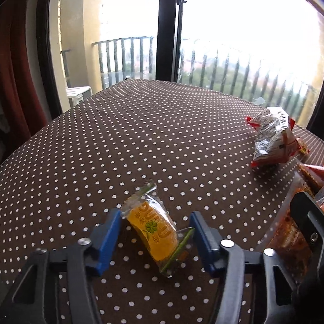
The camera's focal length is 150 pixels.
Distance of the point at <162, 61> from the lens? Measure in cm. 49.4 centimetres
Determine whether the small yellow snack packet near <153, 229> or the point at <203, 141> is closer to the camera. The small yellow snack packet near <153, 229>
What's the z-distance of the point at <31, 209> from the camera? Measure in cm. 11.4 centimetres
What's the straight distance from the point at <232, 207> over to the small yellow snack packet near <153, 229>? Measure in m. 0.079 metres
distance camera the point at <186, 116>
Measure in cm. 25.5 centimetres
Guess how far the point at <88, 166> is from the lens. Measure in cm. 16.2 centimetres
